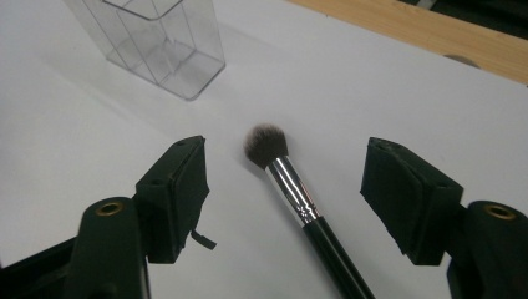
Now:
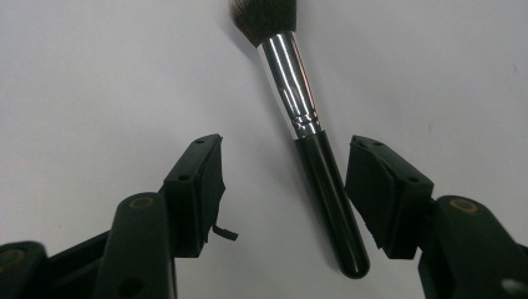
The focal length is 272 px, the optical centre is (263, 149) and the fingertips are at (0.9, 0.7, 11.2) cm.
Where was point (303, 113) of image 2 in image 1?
[303, 205]
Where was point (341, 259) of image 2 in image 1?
out of view
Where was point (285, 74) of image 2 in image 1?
[286, 181]
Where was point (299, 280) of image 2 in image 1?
out of view
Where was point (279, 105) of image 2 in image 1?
[287, 204]
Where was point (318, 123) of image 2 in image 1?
[316, 212]
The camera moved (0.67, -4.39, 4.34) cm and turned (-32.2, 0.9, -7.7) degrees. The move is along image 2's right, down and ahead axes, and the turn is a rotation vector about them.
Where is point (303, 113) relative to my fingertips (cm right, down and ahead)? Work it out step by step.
Match in image 1: (303, 205)
Lens distortion: small
With the camera's turn undone = (303, 205) rotated by (32.2, -0.9, 7.7) degrees = (303, 52)
Disparity in y = 52 - 113 = -61 px
Pixels from centre = 52 - 149 = -97 px
Depth = (focal length * move down - pixels from centre * move ahead) / disparity = (272 * (-4.39) - (-97) * 4.34) / (-61) = (-1194.08 - (-420.98)) / (-61) = -773.1 / (-61) = 12.7 cm
Right of the camera = (x - centre x) * depth / focal length = (303 - 263) * 12.7 / 272 = 1.9 cm
Down from the camera = (y - centre y) * depth / focal length = (113 - 149) * 12.7 / 272 = -1.7 cm
Offset = (right, down, depth) - fingertips = (1.9, -1.7, 12.7) - (0.9, 0.7, 11.2) = (1.0, -2.4, 1.5) cm
Between the fingers? no
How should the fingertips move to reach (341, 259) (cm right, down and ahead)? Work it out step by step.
Match in image 1: out of view, so can't triangulate
Depth ~ 13.8 cm
Right of the camera = (x - centre x) * depth / focal length = (341 - 263) * 13.8 / 272 = 4.0 cm
Down from the camera = (y - centre y) * depth / focal length = (259 - 149) * 13.8 / 272 = 5.6 cm
Offset = (right, down, depth) - fingertips = (4.0, 5.6, 13.8) - (0.9, 0.7, 11.2) = (3.1, 4.9, 2.6) cm
Between the fingers? no
